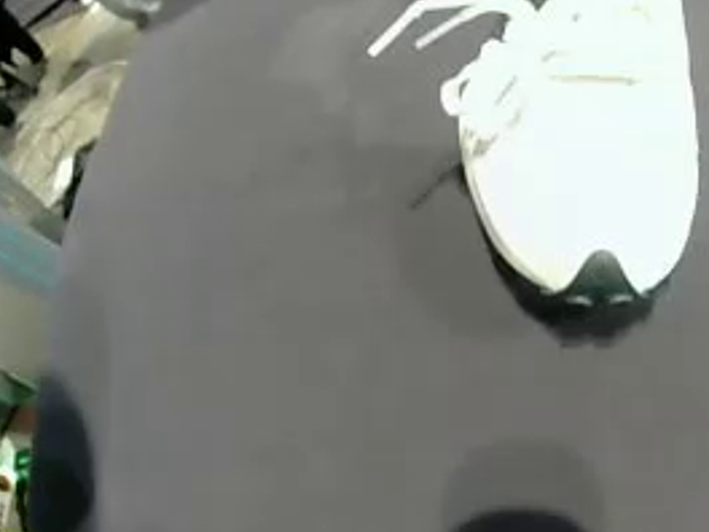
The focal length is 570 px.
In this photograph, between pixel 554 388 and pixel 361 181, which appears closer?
pixel 554 388

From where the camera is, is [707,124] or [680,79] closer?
[680,79]

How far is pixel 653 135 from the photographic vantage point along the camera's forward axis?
0.190 metres

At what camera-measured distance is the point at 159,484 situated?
0.860 ft

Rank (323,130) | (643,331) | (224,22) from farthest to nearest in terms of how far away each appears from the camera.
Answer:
(224,22) > (323,130) > (643,331)

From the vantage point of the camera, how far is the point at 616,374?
21.6cm

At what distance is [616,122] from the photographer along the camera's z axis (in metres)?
0.192

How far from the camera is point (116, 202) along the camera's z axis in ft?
1.148

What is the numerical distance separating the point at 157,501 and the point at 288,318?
0.375ft

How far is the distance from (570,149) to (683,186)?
48 mm

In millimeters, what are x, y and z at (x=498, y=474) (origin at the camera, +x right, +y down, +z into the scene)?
(58, 85, 215)

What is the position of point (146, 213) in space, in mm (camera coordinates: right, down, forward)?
(-130, -37, 336)

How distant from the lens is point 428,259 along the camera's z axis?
26.4 cm

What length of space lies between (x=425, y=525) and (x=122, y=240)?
0.808ft

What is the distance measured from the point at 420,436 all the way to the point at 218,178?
0.627 feet

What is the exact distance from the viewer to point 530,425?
0.219 metres

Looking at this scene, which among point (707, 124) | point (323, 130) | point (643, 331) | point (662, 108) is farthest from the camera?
point (323, 130)

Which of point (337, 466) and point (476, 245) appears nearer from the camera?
point (337, 466)

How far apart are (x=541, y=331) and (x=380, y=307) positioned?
75 millimetres

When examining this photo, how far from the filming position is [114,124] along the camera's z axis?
1.272 ft

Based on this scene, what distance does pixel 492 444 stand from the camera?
0.724ft

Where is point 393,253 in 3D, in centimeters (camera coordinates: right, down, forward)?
(1.8, -0.6, 27.1)

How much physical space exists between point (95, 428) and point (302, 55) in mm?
251
